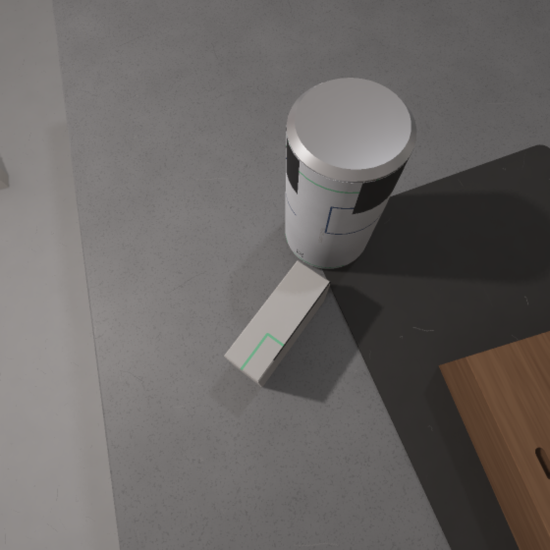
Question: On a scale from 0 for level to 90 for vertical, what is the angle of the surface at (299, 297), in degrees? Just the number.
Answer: 0

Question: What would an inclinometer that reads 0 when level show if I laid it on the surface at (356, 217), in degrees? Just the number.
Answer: 90

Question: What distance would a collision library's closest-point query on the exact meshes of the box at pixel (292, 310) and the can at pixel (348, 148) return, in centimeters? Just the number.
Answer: 1.6

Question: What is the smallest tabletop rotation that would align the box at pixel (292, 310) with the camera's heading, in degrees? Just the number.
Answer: 39

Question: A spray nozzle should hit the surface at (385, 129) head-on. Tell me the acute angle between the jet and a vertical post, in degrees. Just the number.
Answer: 0

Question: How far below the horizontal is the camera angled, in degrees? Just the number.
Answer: 69

